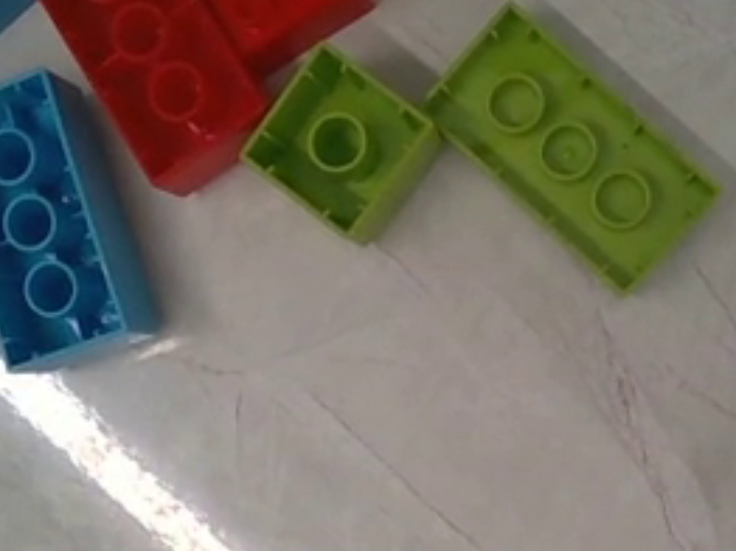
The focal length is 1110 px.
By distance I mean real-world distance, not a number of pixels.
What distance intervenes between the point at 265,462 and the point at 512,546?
64 mm

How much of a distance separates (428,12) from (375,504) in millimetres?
117

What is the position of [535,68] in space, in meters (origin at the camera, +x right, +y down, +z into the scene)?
(0.038, -0.046, 0.255)

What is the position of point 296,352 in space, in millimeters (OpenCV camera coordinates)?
(-17, 19, 270)

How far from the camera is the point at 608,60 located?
26.1 centimetres

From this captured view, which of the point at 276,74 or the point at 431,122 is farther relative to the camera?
the point at 276,74

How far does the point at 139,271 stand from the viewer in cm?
27.3

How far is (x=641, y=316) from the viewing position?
254 millimetres

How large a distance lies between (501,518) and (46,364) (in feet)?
0.37

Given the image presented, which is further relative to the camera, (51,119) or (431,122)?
(51,119)

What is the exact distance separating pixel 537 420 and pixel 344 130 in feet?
0.26

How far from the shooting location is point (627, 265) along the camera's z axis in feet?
0.81

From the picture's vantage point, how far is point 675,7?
0.849 ft

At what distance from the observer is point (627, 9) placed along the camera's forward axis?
26.1 cm

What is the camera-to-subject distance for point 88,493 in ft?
0.91

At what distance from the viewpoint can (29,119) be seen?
27.2 cm

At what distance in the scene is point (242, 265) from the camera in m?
0.27

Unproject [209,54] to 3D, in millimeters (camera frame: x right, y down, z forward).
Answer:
(-35, -48, 260)

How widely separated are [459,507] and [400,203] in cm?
7.3
